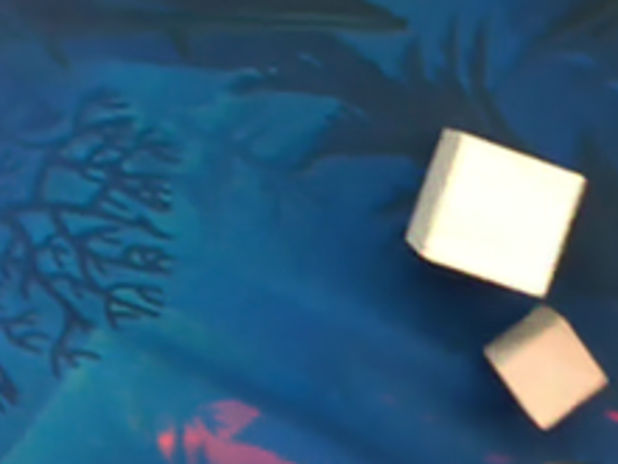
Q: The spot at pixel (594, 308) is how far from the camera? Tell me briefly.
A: Depth: 32.1 cm.
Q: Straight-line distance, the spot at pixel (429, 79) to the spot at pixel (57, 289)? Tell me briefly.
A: Around 10.4 cm.
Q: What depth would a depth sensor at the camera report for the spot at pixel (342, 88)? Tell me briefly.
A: About 31.2 cm.
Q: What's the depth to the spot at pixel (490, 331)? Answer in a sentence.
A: It's roughly 32.1 cm from the lens.
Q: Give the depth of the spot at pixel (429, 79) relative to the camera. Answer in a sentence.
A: I'd say 31.3 cm.
